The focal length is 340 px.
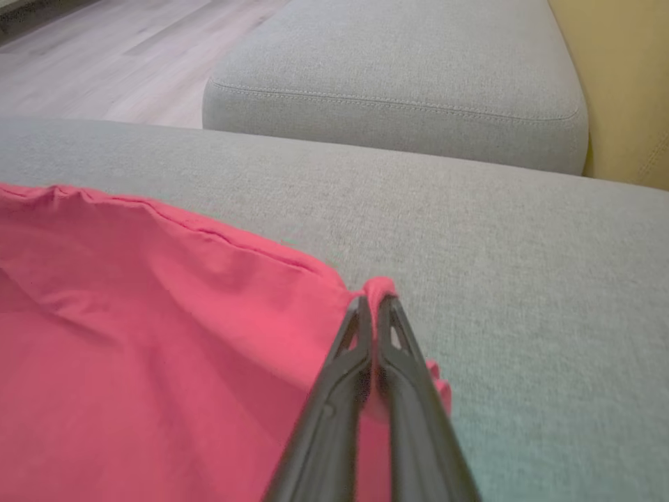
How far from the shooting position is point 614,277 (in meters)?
0.189

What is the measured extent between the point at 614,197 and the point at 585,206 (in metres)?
0.037

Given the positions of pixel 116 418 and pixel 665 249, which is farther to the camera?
pixel 665 249

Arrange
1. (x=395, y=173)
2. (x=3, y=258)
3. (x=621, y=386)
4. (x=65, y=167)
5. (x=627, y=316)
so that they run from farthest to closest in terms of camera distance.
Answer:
(x=65, y=167)
(x=395, y=173)
(x=3, y=258)
(x=627, y=316)
(x=621, y=386)

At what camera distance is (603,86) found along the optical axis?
438 mm

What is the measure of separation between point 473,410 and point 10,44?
2630 millimetres

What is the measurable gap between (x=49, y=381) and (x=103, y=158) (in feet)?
0.702

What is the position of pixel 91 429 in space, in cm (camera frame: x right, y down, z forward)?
(-10.4, 7.6, 14.8)

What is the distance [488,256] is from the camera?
204mm

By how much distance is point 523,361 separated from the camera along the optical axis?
0.156m

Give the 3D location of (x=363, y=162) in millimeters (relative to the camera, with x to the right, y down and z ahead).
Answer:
(25, -75, 298)

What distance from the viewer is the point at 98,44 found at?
1715mm

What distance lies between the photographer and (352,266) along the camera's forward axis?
0.660 ft

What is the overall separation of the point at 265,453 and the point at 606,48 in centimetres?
63.4

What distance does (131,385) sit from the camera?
0.519ft

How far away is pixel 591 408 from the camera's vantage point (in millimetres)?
139

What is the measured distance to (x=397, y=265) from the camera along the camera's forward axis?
20.1cm

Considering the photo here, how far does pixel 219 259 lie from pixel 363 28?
20.82 inches

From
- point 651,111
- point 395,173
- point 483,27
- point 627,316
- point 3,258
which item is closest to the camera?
point 627,316

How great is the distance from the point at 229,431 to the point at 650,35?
0.554 metres

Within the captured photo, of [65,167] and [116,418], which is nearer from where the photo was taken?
[116,418]

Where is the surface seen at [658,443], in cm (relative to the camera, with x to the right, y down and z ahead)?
(14.2, 8.4, 12.7)

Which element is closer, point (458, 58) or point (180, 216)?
point (180, 216)
